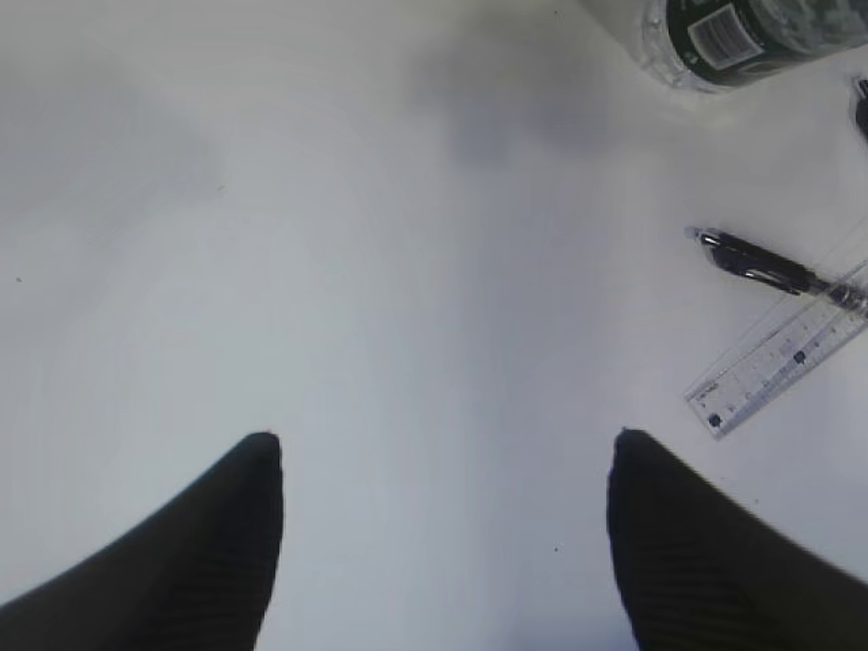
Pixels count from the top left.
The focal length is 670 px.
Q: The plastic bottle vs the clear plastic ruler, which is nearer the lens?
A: the plastic bottle
